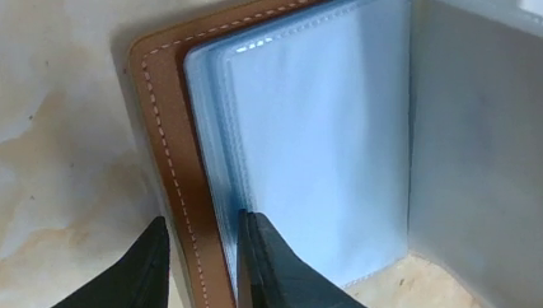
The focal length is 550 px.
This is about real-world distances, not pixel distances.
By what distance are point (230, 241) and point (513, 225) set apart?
72mm

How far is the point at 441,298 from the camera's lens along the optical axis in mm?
235

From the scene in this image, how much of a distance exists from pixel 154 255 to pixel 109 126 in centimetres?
3.5

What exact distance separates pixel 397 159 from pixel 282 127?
43 mm

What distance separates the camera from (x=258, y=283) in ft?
0.364

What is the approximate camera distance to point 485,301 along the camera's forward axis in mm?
164

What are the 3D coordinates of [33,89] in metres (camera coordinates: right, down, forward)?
(-0.053, -0.014, 0.116)

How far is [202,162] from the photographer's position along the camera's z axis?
14.0 centimetres

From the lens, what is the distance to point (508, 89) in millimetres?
130

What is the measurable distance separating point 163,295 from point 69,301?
49 millimetres

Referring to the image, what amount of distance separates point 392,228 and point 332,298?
0.297ft

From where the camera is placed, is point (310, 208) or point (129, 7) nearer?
point (129, 7)

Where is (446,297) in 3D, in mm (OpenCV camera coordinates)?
(72, 60, 237)

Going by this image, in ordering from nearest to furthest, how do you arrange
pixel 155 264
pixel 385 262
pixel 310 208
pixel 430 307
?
pixel 155 264 → pixel 310 208 → pixel 385 262 → pixel 430 307

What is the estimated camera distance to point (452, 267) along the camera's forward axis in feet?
0.568

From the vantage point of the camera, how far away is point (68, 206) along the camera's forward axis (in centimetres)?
13.3

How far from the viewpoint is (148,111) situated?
128mm

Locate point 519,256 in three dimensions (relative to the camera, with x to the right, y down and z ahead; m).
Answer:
(0.062, 0.026, 0.145)

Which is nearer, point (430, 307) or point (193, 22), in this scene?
point (193, 22)

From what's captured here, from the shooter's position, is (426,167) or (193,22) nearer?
(193,22)

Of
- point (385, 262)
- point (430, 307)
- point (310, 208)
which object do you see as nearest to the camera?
point (310, 208)

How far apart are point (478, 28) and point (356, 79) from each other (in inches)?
1.22

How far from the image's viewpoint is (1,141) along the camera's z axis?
118 mm
